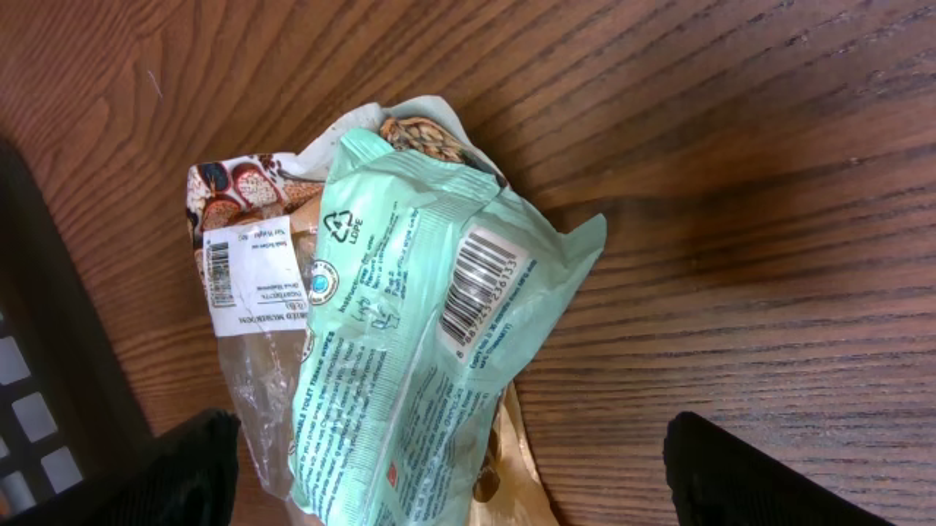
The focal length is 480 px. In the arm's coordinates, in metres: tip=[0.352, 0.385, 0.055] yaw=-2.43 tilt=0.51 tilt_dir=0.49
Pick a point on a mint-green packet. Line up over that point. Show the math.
Mint-green packet: at (449, 272)
Where the gripper would land: (502, 387)
Offset right in the picture ≈ -0.018 m
Offset up in the picture ≈ 0.023 m
Picture right, in the arm's axes = (cos(yaw), sin(yaw)) = (cos(-2.43), sin(-2.43)) = (-0.757, -0.653)
Picture up, in the arm's axes = (-sin(yaw), cos(yaw)) = (0.653, -0.757)
Move = offset right · picture right + offset up · picture up = -0.018 · (-0.757, -0.653) + 0.023 · (0.653, -0.757) = (0.029, -0.006) m
Target = tip + move = (0.352, 0.385) + (0.029, -0.006) = (0.381, 0.379) m
Distance to move = √(0.029² + (-0.006)²) = 0.030 m
Lined up already (within 0.02 m)? 0.030 ≥ 0.02, so no
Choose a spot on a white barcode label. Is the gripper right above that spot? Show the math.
White barcode label: at (492, 257)
Where the gripper would land: (502, 387)
Offset right in the picture ≈ -0.006 m
Offset up in the picture ≈ 0.029 m
Picture right, in the arm's axes = (cos(yaw), sin(yaw)) = (cos(-2.43), sin(-2.43)) = (-0.757, -0.653)
Picture up, in the arm's axes = (-sin(yaw), cos(yaw)) = (0.653, -0.757)
Move = offset right · picture right + offset up · picture up = -0.006 · (-0.757, -0.653) + 0.029 · (0.653, -0.757) = (0.023, -0.018) m
Target = tip + move = (0.352, 0.385) + (0.023, -0.018) = (0.375, 0.367) m
Distance to move = √(0.023² + (-0.018)²) = 0.029 m
Lined up (within 0.02 m)? 0.029 ≥ 0.02, so no
